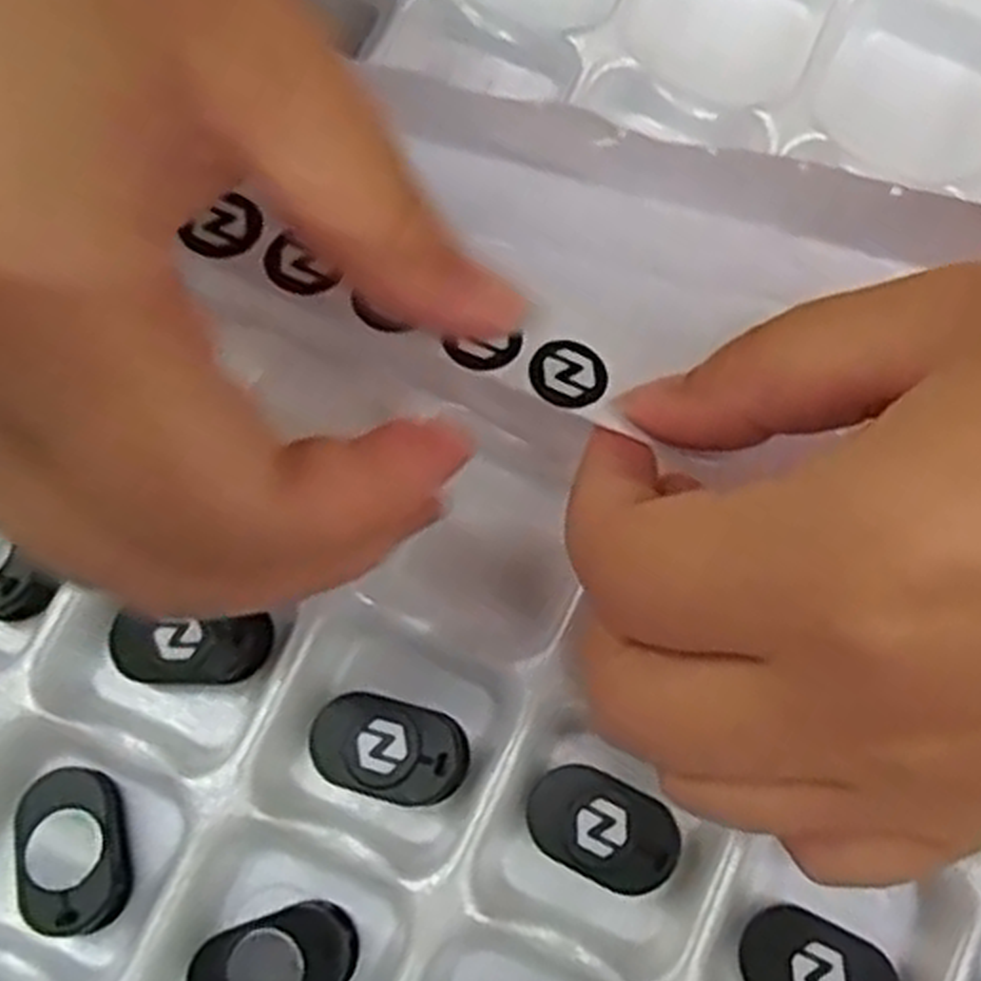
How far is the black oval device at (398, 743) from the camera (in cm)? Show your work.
Edge pixels: (310, 727), (467, 773)
True size ≈ 3.1 cm
Size in pixels = √((467 − 310)² + (773 − 727)²) = 164 px
Focal length ≈ 1070 px
Distance = focal length × true size / size in pixels = 1070 × 3.1 / 164 = 20.2 cm
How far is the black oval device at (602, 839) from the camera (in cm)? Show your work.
Edge pixels: (530, 789), (675, 869)
True size ≈ 3.0 cm
Size in pixels = √((675 − 530)² + (869 − 789)²) = 166 px
Distance = focal length × true size / size in pixels = 1070 × 3.0 / 166 = 19.3 cm
